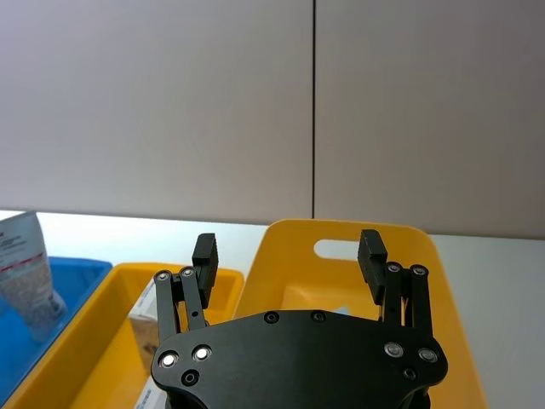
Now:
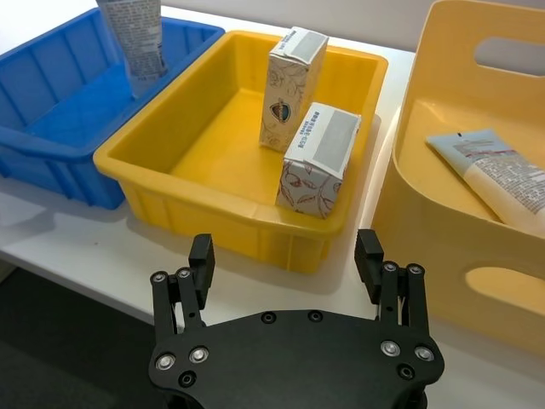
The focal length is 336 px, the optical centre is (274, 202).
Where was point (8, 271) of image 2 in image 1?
out of view
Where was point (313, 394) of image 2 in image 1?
on the gripper
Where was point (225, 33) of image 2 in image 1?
[112, 268]
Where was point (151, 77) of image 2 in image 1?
[45, 323]
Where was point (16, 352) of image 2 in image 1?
out of view
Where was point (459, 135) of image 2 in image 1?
hidden
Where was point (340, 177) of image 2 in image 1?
out of view
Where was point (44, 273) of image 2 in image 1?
out of view
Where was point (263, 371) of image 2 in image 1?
on the gripper
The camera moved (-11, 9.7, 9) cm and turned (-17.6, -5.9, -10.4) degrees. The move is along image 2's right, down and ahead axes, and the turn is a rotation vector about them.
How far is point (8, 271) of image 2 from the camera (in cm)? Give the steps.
Same point in image 1: out of view, so can't triangulate
Depth by eye ≈ 99.7 cm
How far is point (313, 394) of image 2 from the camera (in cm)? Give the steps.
Same point in image 1: it moves with the camera, so can't triangulate
Depth by eye ≈ 9.7 cm
